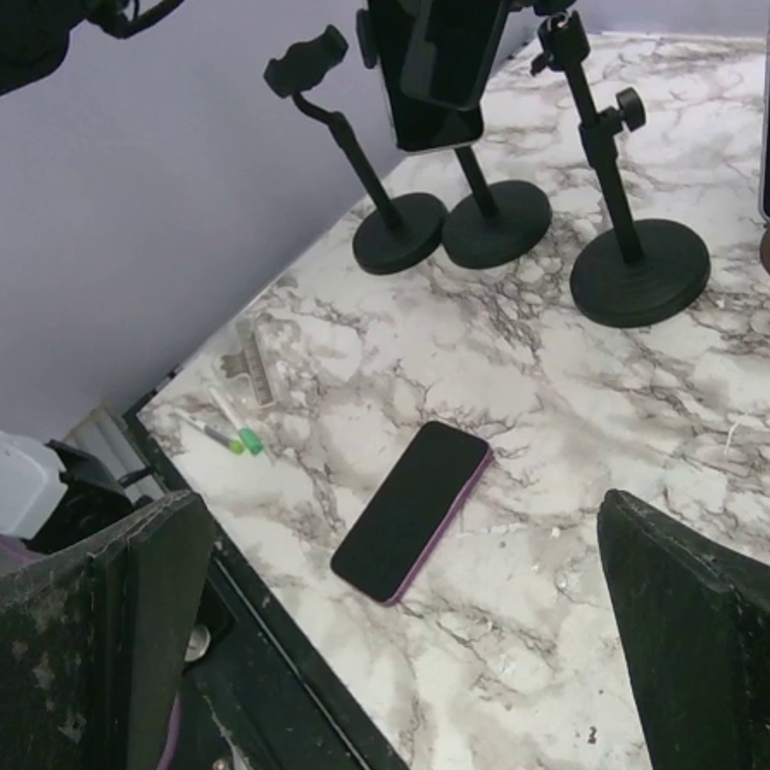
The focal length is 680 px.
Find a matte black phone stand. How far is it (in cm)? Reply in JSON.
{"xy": [396, 237], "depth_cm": 72.0}
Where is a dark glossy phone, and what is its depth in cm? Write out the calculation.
Position in the image: (430, 482)
Endpoints: (358, 589), (462, 433)
Size in pixels = sqrt((462 - 358)**2 + (589 - 433)**2) = 187 px
Physical size ~ 14.5 cm
Distance = focal length * physical size / size in pixels = 680 * 14.5 / 187 = 52.7 cm
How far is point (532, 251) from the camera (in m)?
0.643
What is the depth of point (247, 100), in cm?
74.1
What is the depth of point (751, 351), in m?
0.486
